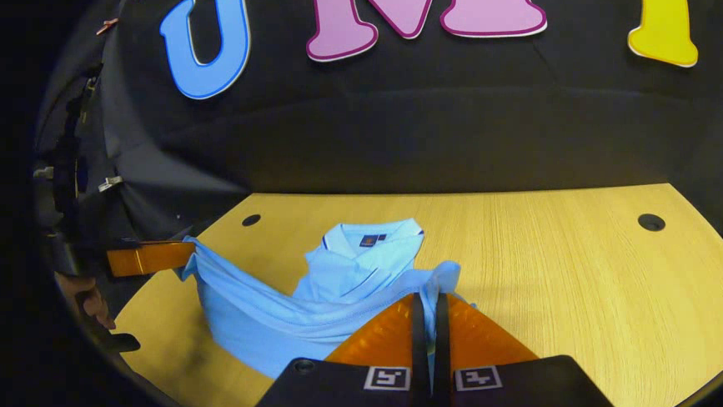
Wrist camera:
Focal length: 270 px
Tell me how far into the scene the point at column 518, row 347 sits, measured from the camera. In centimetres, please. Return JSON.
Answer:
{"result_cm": 7.7}
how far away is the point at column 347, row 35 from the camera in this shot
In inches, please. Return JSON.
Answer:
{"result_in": 12.8}
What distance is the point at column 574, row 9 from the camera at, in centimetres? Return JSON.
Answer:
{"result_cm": 17.7}
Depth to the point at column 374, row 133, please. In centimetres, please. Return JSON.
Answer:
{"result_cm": 45.2}
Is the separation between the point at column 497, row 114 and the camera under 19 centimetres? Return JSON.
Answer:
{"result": false}
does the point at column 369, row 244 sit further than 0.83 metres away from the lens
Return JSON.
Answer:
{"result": false}
